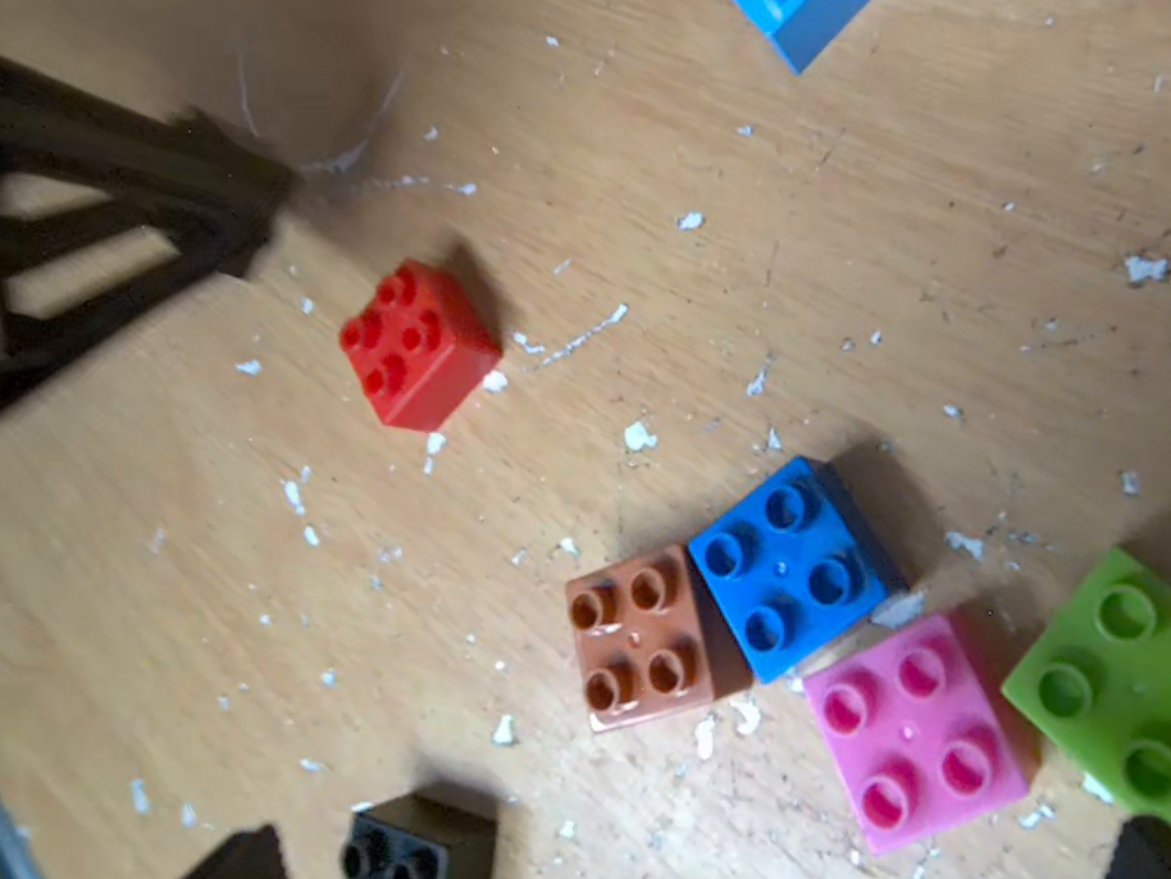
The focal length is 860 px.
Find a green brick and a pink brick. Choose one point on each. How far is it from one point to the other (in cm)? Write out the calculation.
Green brick: at (1144, 682), depth ≈ 14.2 cm
Pink brick: at (917, 728), depth ≈ 15.8 cm
Offset across the image ≈ 3.5 cm
Depth offset = 15.8 − 14.2 = 1.6 cm
Straight-line distance = √(offset across the image² + depth offset²) = √(3.5² + 1.6²) = 3.8 cm
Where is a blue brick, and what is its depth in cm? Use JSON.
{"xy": [794, 565], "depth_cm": 17.3}
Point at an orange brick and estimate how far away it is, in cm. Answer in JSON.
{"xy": [650, 636], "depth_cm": 18.6}
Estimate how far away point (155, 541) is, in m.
0.299
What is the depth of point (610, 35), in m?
0.240
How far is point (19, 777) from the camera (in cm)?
31.5
